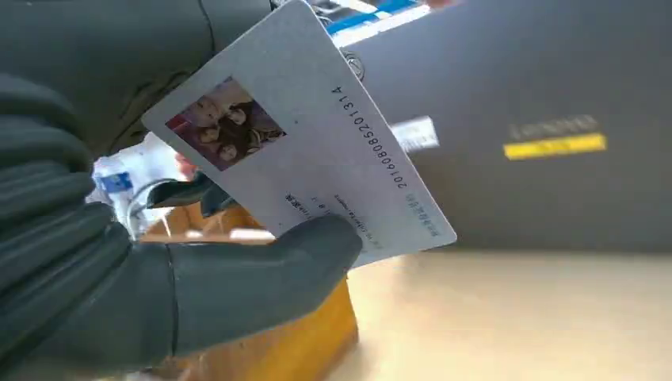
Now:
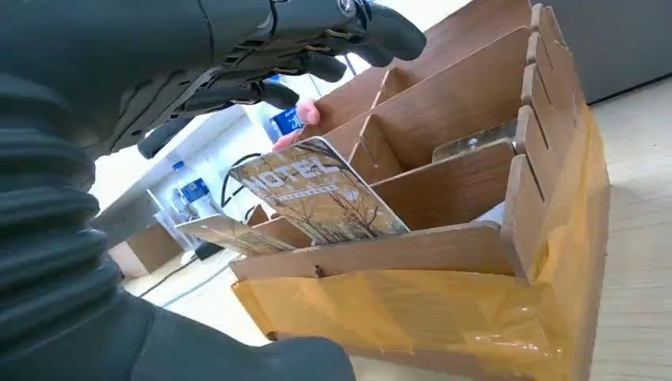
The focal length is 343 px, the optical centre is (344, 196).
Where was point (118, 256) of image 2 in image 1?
hidden
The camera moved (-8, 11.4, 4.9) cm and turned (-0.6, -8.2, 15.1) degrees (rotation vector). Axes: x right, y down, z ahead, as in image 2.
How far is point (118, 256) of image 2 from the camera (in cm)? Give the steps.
Same point in image 1: hidden, so can't triangulate
Estimated depth ≈ 102.0 cm
